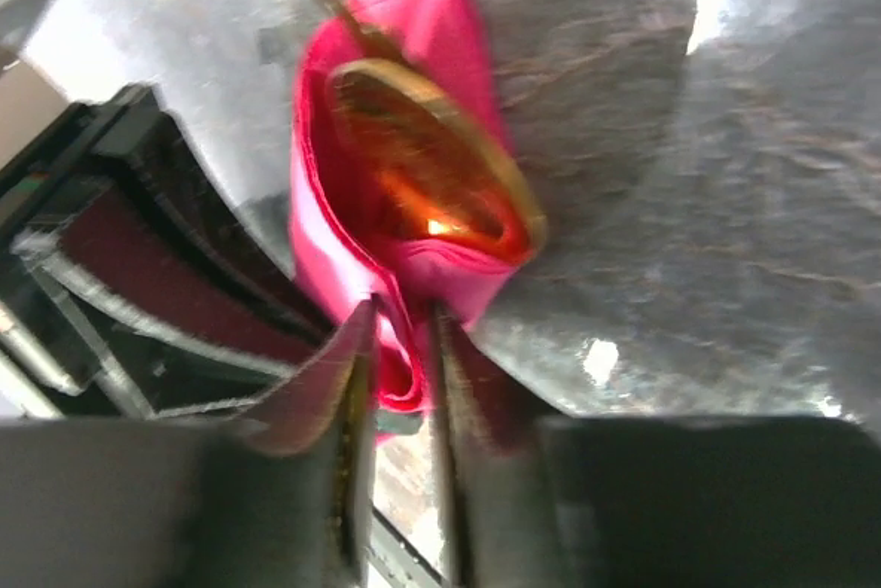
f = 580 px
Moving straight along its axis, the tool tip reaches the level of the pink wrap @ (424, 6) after 0.7 cm.
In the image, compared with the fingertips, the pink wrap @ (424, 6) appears higher.
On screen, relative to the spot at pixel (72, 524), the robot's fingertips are higher.
